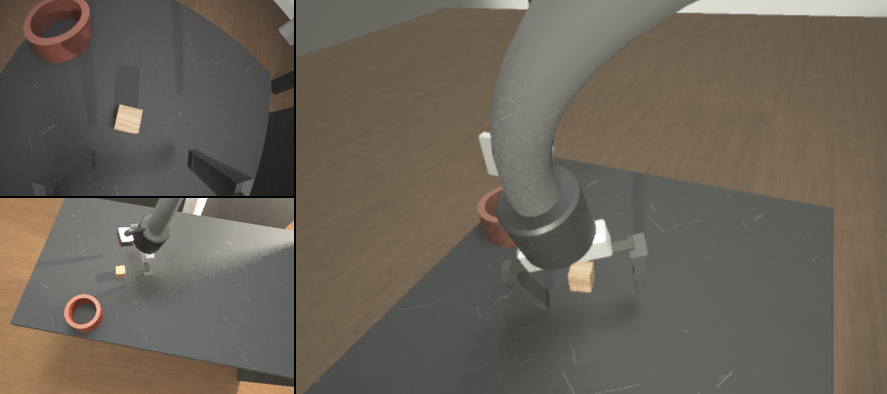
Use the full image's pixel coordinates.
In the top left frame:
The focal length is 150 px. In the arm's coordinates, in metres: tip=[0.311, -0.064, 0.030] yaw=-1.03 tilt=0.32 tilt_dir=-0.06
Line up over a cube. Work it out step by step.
Cube: at (128, 119)
Where the gripper would land: (136, 156)
Error right in the image: about -0.015 m
Error up in the image: about 0.046 m
Image right, in the arm's axes = (cos(yaw), sin(yaw)) = (cos(-1.03), sin(-1.03)) = (0.515, -0.857)
Image up, in the arm's axes = (-sin(yaw), cos(yaw)) = (0.857, 0.515)
Move = error right * image right + error up * image up = -0.015 * (0.515, -0.857) + 0.046 * (0.857, 0.515) = (0.032, 0.037) m
Goal = tip + move = (0.311, -0.064) + (0.032, 0.037) = (0.343, -0.027) m
Length of the move = sqrt(0.032^2 + 0.037^2) = 0.049 m
Lined up to begin with (within 0.02 m)? 0.049 >= 0.02, so no
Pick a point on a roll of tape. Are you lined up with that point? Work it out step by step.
Roll of tape: at (52, 14)
Where the gripper would land: (136, 156)
Error right in the image: about -0.144 m
Error up in the image: about 0.208 m
Image right, in the arm's axes = (cos(yaw), sin(yaw)) = (cos(-1.03), sin(-1.03)) = (0.515, -0.857)
Image up, in the arm's axes = (-sin(yaw), cos(yaw)) = (0.857, 0.515)
Move = error right * image right + error up * image up = -0.144 * (0.515, -0.857) + 0.208 * (0.857, 0.515) = (0.104, 0.231) m
Goal = tip + move = (0.311, -0.064) + (0.104, 0.231) = (0.415, 0.167) m
Length of the move = sqrt(0.104^2 + 0.231^2) = 0.253 m
Lined up (within 0.02 m)? 0.253 >= 0.02, so no
